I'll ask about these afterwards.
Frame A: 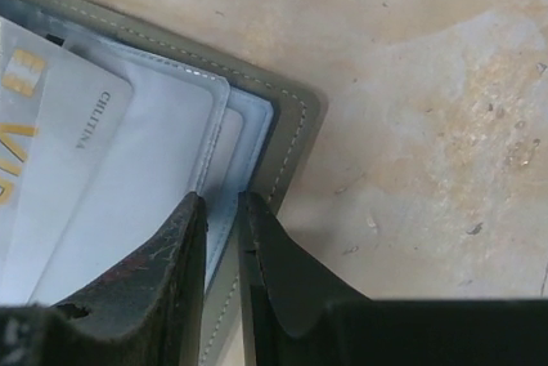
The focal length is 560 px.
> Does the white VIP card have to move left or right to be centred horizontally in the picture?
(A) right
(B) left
A
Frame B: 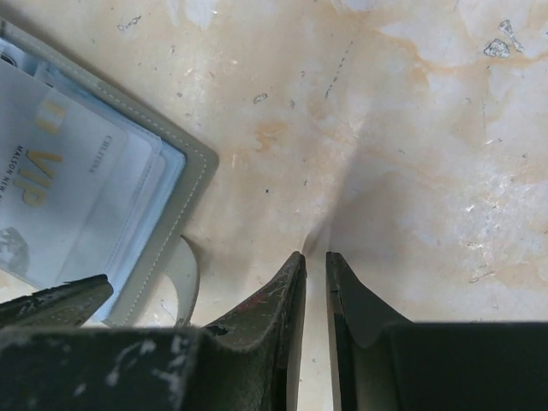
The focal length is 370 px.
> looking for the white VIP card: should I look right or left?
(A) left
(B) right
A
